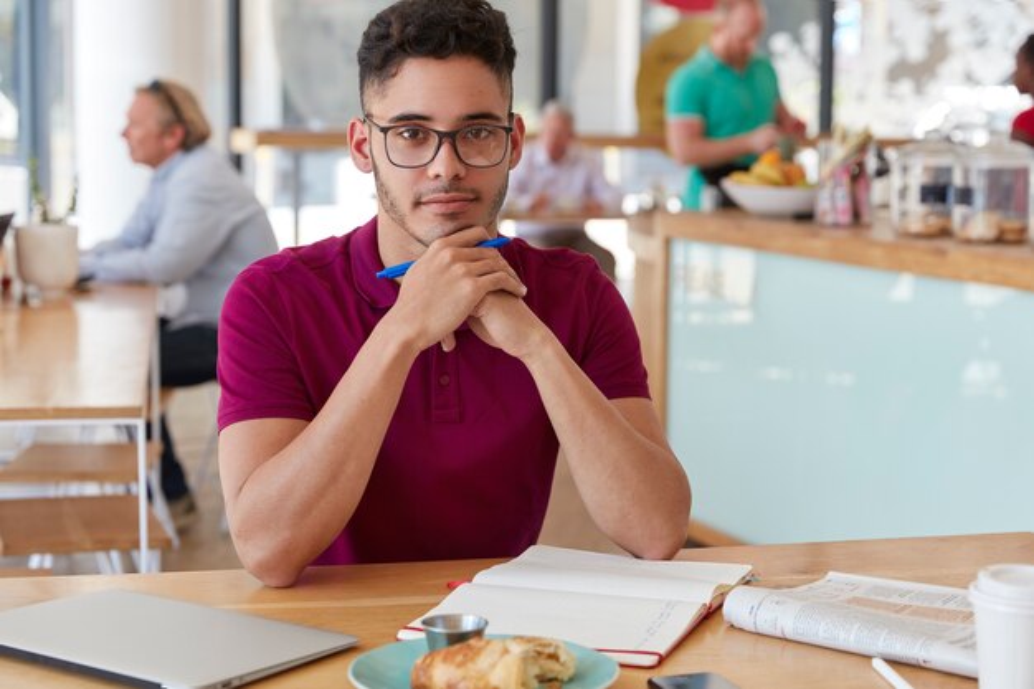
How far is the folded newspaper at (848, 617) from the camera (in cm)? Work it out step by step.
Opposite edges: (726, 595), (975, 646)
Actual span ≈ 21.2 cm
Span in pixels = √((975 − 726)² + (646 − 595)²) = 254 px
Focal length ≈ 1620 px
Depth = focal length × actual span / span in pixels = 1620 × 21.2 / 254 = 135.2 cm
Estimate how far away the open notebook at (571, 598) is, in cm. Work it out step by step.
Opposite edges: (429, 612), (752, 568)
Actual span ≈ 28.3 cm
Span in pixels = √((752 − 429)² + (612 − 568)²) = 326 px
Depth = focal length × actual span / span in pixels = 1620 × 28.3 / 326 = 140.6 cm
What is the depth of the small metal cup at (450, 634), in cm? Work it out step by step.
Opposite edges: (424, 637), (487, 619)
Actual span ≈ 4.7 cm
Span in pixels = √((487 − 424)² + (637 − 619)²) = 66 px
Depth = focal length × actual span / span in pixels = 1620 × 4.7 / 66 = 115.4 cm
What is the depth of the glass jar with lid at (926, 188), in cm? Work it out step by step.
Opposite edges: (922, 141), (922, 236)
Actual span ≈ 21.1 cm
Span in pixels = 236 − 141 = 95 px
Depth = focal length × actual span / span in pixels = 1620 × 21.1 / 95 = 359.8 cm
